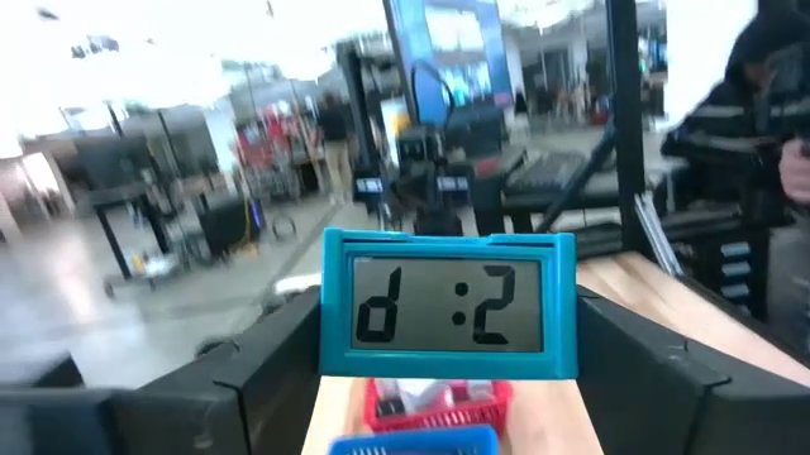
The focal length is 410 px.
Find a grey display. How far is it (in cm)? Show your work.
Pixel: (434, 303)
Edges: (354, 303), (541, 306)
Span in pixels = √((541 - 354)² + (306 - 303)²) = 187 px
Actual span ≈ 4.3 cm
Depth = focal length × actual span / span in pixels = 410 × 4.3 / 187 = 9.4 cm
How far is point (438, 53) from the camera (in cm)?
115.4
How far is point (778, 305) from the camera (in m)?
0.772
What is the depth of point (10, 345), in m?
3.073
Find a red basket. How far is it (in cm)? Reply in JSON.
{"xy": [471, 412], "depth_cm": 39.7}
